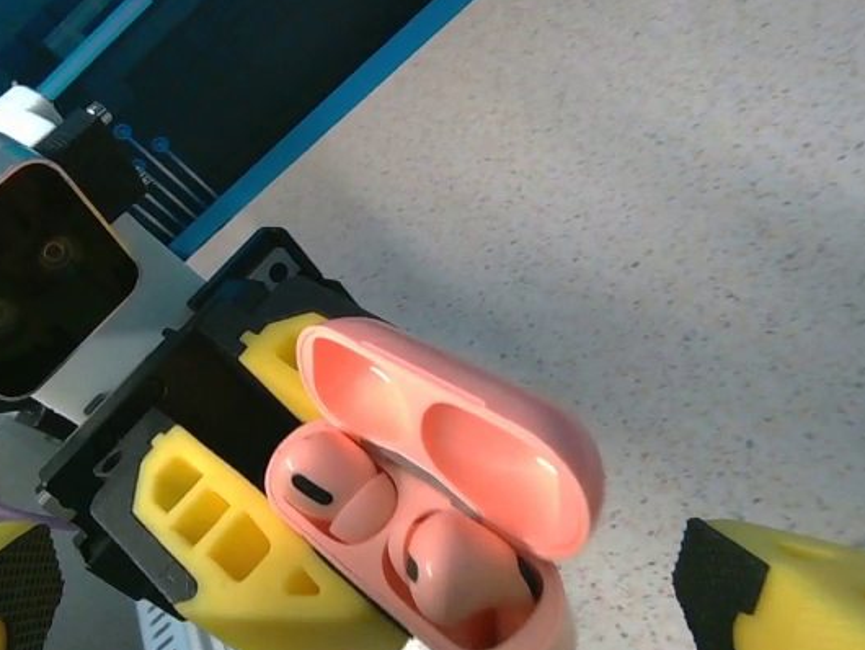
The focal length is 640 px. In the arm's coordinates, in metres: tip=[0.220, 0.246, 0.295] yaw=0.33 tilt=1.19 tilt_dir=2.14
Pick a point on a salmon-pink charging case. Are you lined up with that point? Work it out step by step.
Salmon-pink charging case: pixel (485, 458)
Where the gripper would land, going straight down: (392, 566)
Error right in the picture ≈ 0.019 m
Error up in the picture ≈ 0.012 m
Picture right, in the arm's axes = (cos(yaw), sin(yaw)) = (cos(0.33), sin(0.33)) = (0.946, 0.324)
Picture up, in the arm's axes = (-sin(yaw), cos(yaw)) = (-0.324, 0.946)
Move = error right · picture right + error up · picture up = 0.019 · (0.946, 0.324) + 0.012 · (-0.324, 0.946) = (0.014, 0.018) m
Target = tip + move = (0.220, 0.246) + (0.014, 0.018) = (0.234, 0.264) m
Length of the move = √(0.014² + 0.018²) = 0.023 m
Lined up (within 0.02 m)? 0.023 ≥ 0.02, so no
